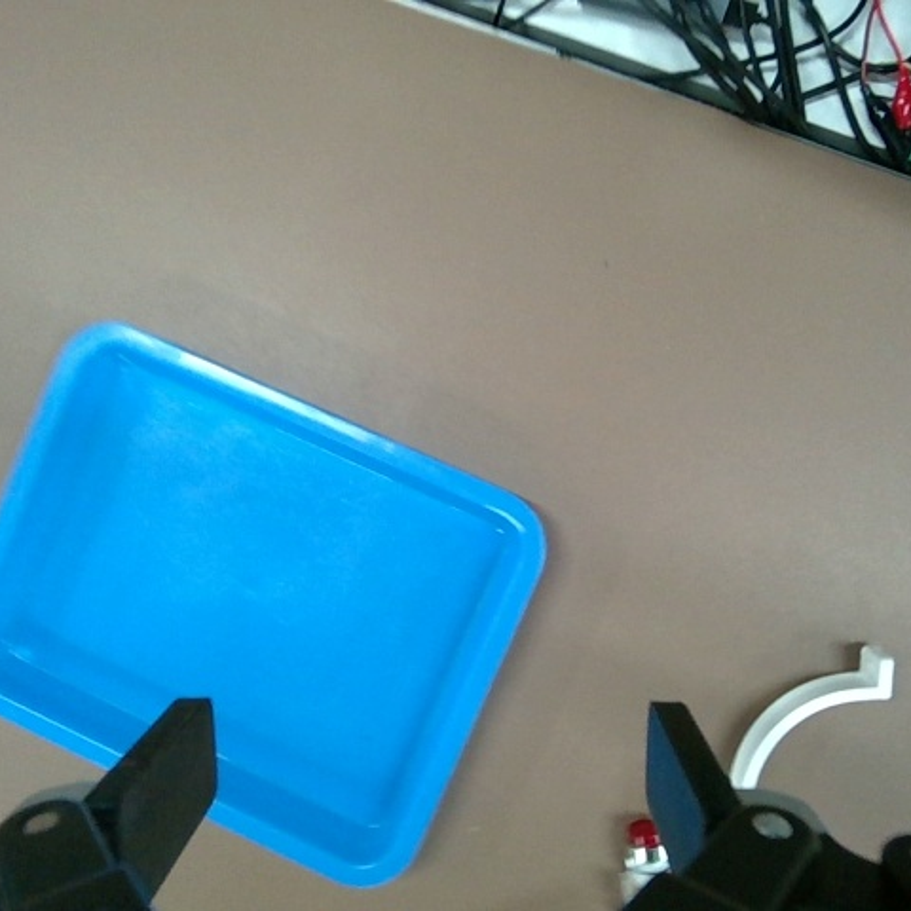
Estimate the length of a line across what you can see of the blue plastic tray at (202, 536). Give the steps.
True size: about 33.3 cm
Edges: (3, 500), (478, 710)
Apparent size = sqrt((478 - 3)^2 + (710 - 500)^2) = 519 px
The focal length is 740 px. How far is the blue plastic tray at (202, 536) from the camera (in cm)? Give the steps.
Distance = focal length * true size / apparent size = 740 * 33.3 / 519 = 47.5 cm
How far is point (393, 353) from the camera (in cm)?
48.2
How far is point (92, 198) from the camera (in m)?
0.49
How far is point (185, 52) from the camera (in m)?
0.49
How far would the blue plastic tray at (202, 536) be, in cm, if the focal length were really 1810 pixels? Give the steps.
Distance = focal length * true size / apparent size = 1810 * 33.3 / 519 = 116.1 cm
